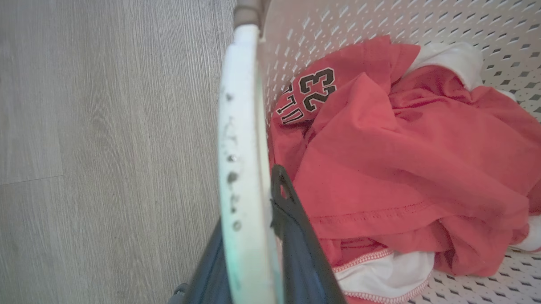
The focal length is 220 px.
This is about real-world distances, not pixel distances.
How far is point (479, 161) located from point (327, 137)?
124mm

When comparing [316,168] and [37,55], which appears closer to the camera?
[316,168]

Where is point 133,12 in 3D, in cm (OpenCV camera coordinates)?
(-23.9, -24.3, 35.8)

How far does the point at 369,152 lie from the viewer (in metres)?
0.137

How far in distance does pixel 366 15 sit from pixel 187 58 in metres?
0.309

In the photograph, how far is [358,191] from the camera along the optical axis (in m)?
0.149

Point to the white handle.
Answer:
(240, 123)

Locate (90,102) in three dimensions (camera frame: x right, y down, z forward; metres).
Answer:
(-0.299, -0.083, 0.348)

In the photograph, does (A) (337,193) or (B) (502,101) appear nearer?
(A) (337,193)

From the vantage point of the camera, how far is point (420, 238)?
15.8cm

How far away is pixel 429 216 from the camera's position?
146 mm

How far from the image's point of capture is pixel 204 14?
372mm

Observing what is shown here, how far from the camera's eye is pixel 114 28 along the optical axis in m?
0.354

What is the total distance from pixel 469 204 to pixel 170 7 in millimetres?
479

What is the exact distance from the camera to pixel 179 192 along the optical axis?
1.180ft

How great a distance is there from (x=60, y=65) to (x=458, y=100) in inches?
21.81

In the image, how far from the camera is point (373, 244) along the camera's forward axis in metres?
0.161

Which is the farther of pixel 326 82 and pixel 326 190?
pixel 326 82
